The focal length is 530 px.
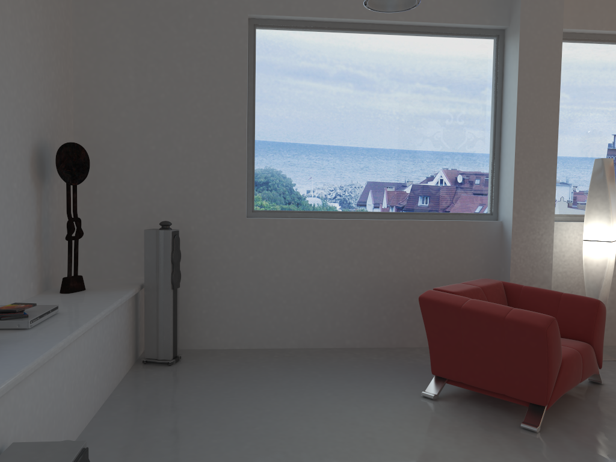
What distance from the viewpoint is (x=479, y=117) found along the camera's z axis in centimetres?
508

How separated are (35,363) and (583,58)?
525cm

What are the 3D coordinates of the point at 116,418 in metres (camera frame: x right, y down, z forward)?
(-1.19, 1.17, 3.32)

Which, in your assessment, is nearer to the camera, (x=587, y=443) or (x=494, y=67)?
(x=587, y=443)

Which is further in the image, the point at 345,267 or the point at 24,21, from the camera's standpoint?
the point at 345,267

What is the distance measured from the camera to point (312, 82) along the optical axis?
492 cm

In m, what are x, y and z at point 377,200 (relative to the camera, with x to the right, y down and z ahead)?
(0.66, -0.29, 5.04)

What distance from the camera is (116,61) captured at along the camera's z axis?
464cm

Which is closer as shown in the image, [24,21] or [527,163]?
[24,21]

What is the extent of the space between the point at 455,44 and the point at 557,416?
3349 millimetres

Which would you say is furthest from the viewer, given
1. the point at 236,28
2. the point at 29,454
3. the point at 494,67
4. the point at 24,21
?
the point at 494,67

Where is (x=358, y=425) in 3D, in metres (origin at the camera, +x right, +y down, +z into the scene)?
(0.31, 1.20, 3.28)

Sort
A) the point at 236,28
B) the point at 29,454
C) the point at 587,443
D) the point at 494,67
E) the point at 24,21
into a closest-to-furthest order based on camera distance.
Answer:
the point at 29,454 < the point at 587,443 < the point at 24,21 < the point at 236,28 < the point at 494,67

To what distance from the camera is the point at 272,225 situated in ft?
15.9

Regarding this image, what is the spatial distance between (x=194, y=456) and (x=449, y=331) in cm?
187

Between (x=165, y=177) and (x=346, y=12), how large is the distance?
2.19 metres

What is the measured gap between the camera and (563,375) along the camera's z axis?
3408 mm

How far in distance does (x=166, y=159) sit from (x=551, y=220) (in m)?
3.52

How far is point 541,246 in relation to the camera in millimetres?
4871

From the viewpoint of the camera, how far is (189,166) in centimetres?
475

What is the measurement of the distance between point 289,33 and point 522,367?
11.2 ft

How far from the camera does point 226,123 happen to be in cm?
475

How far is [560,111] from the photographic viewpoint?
5.14 metres
